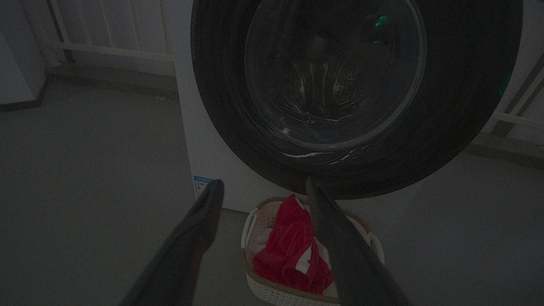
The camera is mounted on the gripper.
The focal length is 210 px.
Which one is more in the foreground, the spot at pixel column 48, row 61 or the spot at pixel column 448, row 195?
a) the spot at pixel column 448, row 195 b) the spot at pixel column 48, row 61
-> a
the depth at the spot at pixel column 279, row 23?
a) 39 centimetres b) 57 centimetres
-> a
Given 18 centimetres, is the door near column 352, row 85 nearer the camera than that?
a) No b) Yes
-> a
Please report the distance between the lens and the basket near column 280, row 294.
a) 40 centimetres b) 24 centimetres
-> a
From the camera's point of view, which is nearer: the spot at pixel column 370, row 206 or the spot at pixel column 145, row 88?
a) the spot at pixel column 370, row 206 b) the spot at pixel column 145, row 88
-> a
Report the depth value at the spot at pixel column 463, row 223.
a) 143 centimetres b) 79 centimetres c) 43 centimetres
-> b
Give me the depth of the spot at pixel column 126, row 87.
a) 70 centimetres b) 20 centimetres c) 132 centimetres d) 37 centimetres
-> c
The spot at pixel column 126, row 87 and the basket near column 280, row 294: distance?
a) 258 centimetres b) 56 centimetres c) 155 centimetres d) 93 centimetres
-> c
